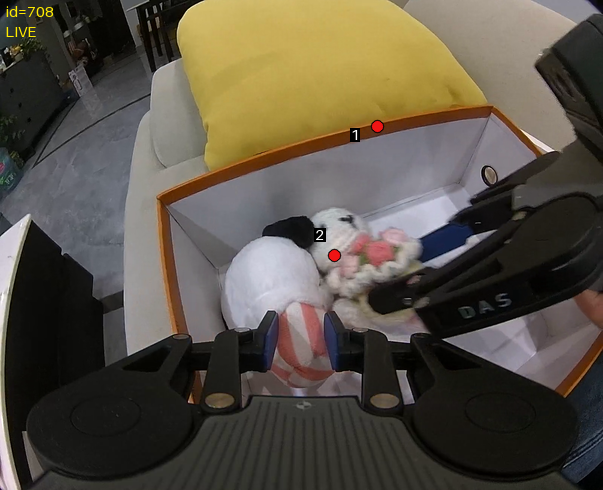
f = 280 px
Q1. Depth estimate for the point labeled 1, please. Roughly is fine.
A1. 20 cm

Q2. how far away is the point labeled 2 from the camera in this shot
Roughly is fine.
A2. 20 cm

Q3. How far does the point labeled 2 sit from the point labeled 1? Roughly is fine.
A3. 11 cm

